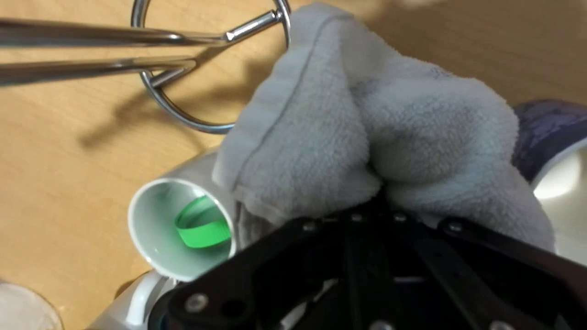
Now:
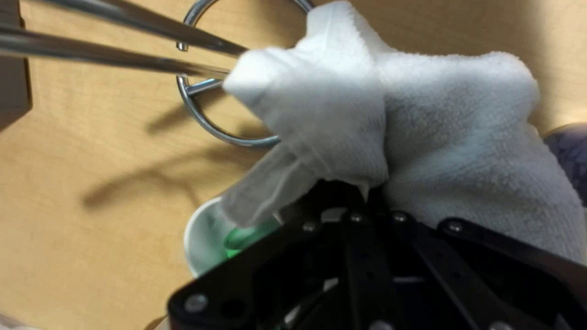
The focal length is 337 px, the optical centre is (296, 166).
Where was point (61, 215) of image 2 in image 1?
[26, 182]
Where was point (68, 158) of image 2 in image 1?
[26, 126]
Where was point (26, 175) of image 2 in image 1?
out of view
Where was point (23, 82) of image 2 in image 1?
out of view
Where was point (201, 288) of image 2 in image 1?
on the gripper
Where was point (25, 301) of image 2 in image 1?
[6, 261]
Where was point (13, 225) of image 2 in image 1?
out of view
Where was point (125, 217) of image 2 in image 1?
[88, 186]
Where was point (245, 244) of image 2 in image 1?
[196, 221]
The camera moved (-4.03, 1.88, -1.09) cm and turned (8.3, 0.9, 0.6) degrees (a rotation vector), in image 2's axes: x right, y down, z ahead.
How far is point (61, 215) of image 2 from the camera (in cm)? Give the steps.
Match in image 1: (26, 182)
Lens distortion: small
Without the rotation = (26, 182) rotated by (-8.3, -0.9, -0.6) degrees = (13, 235)
Shift in x = 13 - 61 = -48 px
Pixels from centre = 13 - 296 = -283 px
Depth = (focal length * move right - pixels from centre * move ahead) / shift = (337 * (-4.03) - (-283) * (-1.09)) / (-48) = (-1358.11 - 308.47) / (-48) = -1666.58 / (-48) = 34.7 cm
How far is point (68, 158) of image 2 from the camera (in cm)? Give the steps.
Match in image 1: (26, 126)
Lens distortion: small
Without the rotation = (26, 126) rotated by (-8.3, -0.9, -0.6) degrees = (19, 178)
Shift in x = 19 - 68 = -49 px
Pixels from centre = 19 - 296 = -277 px
Depth = (focal length * move right - pixels from centre * move ahead) / shift = (337 * (-4.03) - (-277) * (-1.09)) / (-49) = (-1358.11 - 301.93) / (-49) = -1660.04 / (-49) = 33.9 cm
